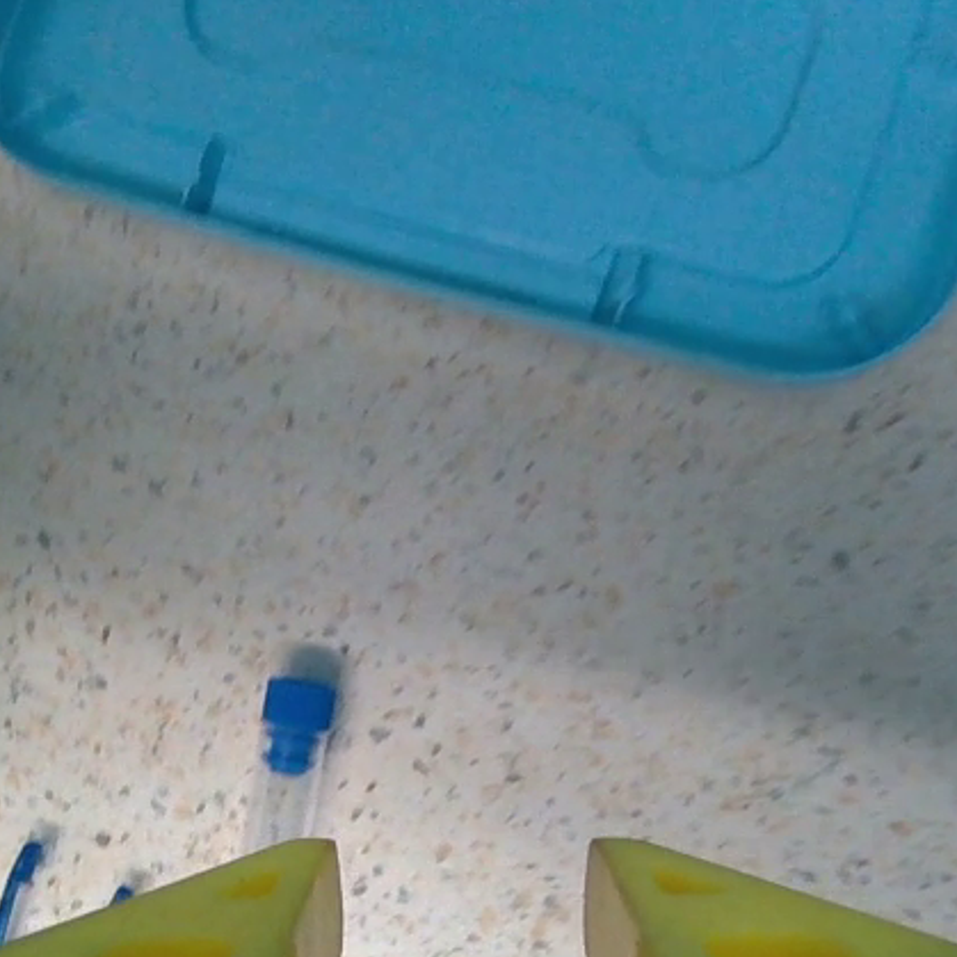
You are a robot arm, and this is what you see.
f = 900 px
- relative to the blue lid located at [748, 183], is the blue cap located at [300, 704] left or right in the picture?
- Left
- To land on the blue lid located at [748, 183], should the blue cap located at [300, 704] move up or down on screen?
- Up
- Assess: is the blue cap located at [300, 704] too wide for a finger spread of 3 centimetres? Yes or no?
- No
